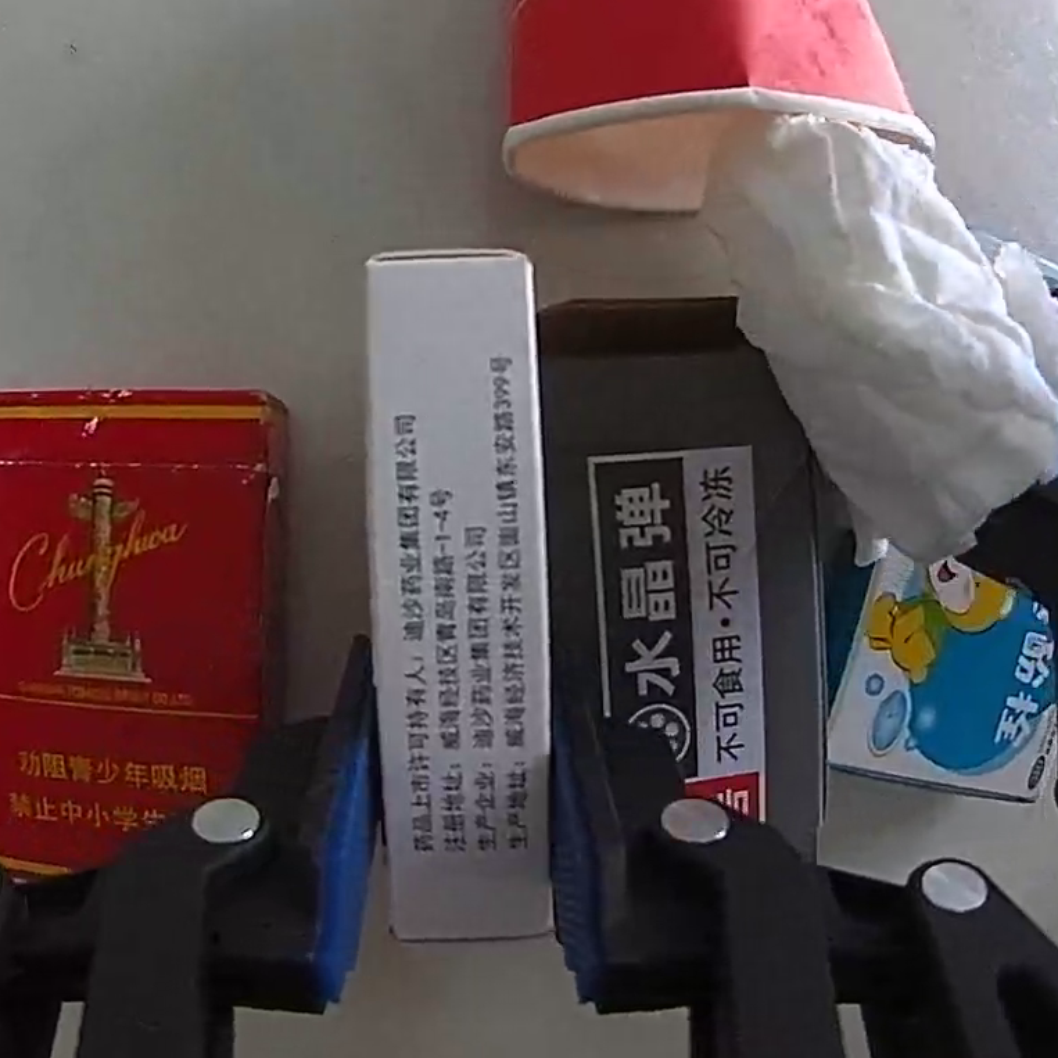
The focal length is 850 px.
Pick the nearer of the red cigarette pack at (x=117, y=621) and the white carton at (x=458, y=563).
Looks like the white carton.
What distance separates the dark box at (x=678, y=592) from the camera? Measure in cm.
I'd estimate 13 cm.
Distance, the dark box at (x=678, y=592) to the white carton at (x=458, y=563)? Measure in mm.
Approximately 51 mm.
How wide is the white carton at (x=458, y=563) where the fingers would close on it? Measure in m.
It's about 0.02 m across.
